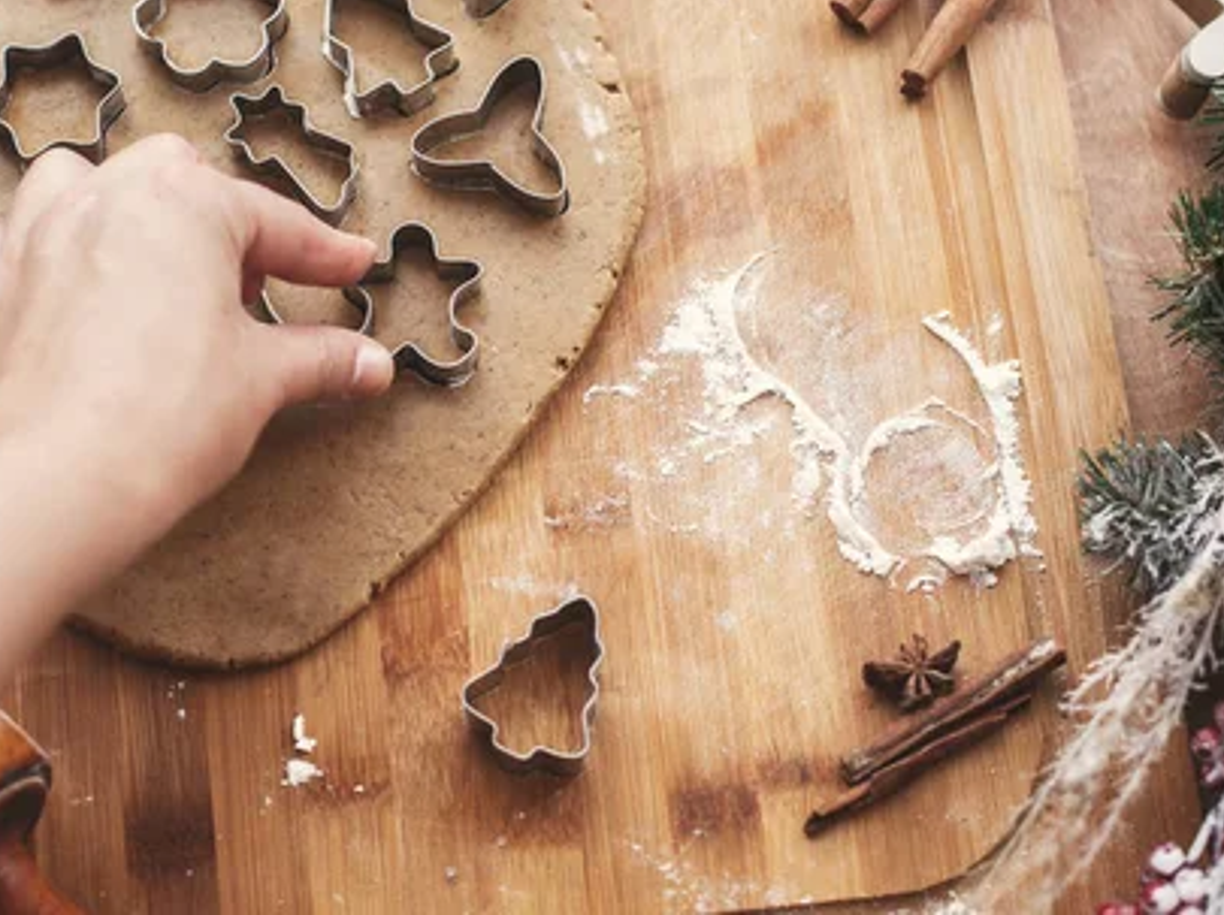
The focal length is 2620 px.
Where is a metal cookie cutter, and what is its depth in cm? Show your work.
Location: (518, 656)
Endpoints: (512, 771), (575, 596)
Apparent span = √((575 - 512)² + (771 - 596)²) = 186 px
Physical span ≈ 5.7 cm
Distance = focal length × physical span / apparent span = 2620 × 5.7 / 186 = 80.3 cm
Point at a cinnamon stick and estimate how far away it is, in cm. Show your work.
Location: (959, 711)
Endpoints: (844, 777), (1062, 650)
Apparent span = √((1062 - 844)² + (777 - 650)²) = 252 px
Physical span ≈ 7.6 cm
Distance = focal length × physical span / apparent span = 2620 × 7.6 / 252 = 79.0 cm
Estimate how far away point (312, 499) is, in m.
0.805
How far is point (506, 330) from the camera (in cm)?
82.2
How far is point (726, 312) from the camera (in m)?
0.835
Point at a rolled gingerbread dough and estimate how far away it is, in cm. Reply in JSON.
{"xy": [315, 457], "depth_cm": 80.8}
